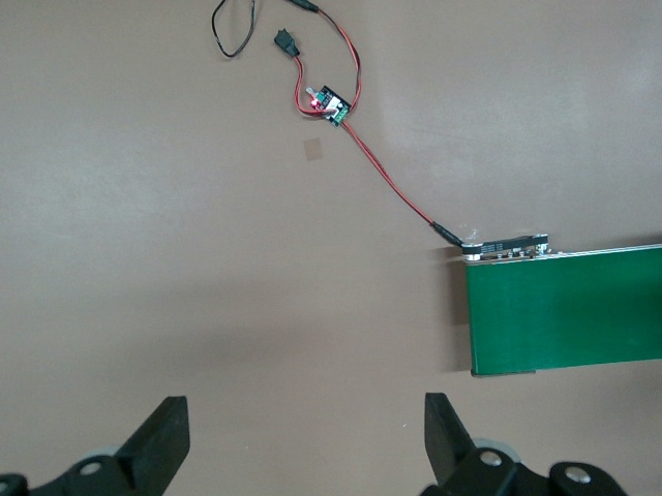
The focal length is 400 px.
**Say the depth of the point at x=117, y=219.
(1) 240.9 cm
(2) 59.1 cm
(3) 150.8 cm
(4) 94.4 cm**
2

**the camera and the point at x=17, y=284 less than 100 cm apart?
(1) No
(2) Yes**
2

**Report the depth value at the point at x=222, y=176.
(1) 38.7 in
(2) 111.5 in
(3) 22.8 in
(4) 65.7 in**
3

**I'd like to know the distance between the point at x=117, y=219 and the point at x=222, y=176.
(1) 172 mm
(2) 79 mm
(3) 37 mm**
1

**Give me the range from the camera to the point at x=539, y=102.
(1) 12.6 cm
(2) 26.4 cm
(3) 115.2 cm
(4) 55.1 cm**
4

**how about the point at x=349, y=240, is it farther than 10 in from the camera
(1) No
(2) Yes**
2

